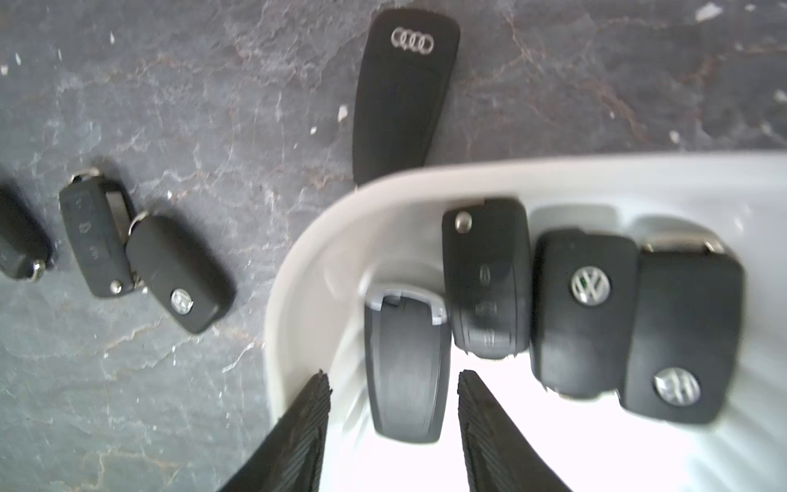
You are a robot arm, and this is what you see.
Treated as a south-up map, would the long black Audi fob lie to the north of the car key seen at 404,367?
no

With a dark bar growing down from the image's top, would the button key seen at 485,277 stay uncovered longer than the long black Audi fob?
yes

